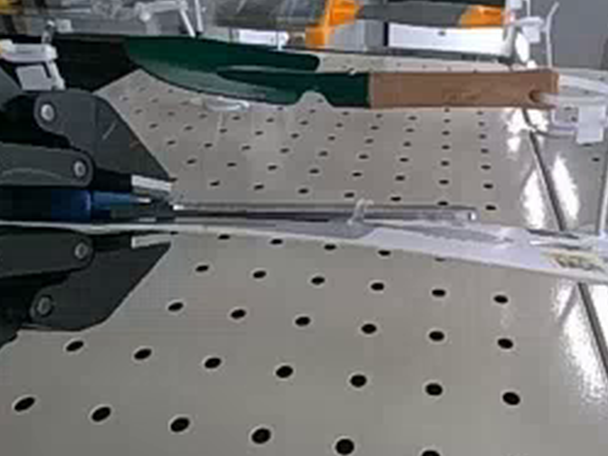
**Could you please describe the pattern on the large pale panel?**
It is covered with rows of small dark round holes.

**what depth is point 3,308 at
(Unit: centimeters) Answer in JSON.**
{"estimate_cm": 12}

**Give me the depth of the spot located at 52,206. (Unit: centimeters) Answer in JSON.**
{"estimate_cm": 14}

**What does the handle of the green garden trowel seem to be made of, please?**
Light brown wood

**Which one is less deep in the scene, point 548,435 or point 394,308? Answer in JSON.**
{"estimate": "point 548,435"}

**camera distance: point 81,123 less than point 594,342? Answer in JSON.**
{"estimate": true}

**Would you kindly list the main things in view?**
I can see a dark gripper, a green trowel with a brown handle, a thin item between the jaws, orange and grey items at the top, and a pale panel with holes.

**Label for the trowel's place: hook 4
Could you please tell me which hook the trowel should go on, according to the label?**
Hook 4

